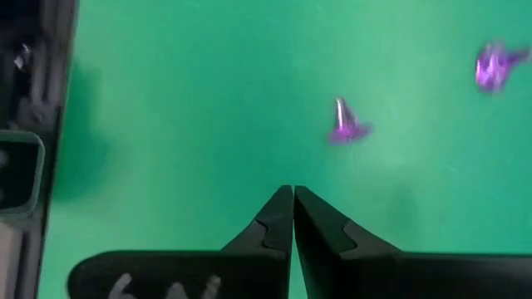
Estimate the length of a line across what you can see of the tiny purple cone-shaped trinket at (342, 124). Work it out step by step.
Actual size: about 1.7 cm
Opposite edges: (330, 138), (353, 114)
Size in pixels = sqrt((353 - 330)^2 + (138 - 114)^2) = 33 px
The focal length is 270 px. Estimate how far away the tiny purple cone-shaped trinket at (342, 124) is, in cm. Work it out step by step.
Distance = focal length * actual size / size in pixels = 270 * 1.7 / 33 = 13.9 cm
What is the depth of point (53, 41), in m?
0.156
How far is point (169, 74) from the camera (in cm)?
15.2
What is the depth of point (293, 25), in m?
0.145
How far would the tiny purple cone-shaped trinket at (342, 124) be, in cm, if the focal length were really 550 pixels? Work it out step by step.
Distance = focal length * actual size / size in pixels = 550 * 1.7 / 33 = 28.3 cm
